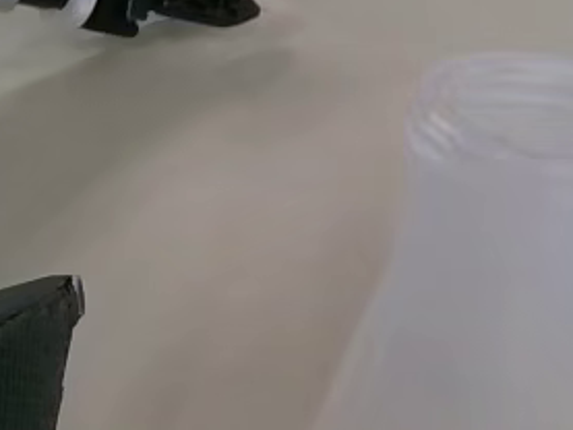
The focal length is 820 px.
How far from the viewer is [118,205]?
0.34m

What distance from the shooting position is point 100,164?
0.37 m

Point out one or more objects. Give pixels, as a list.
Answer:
- bottle (503, 424)

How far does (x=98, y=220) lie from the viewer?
1.077 ft

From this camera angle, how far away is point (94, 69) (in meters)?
0.45

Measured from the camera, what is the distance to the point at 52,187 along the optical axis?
351mm

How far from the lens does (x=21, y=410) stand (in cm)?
8.2

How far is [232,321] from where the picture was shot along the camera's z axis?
0.27 metres

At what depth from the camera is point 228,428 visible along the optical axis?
0.744 feet
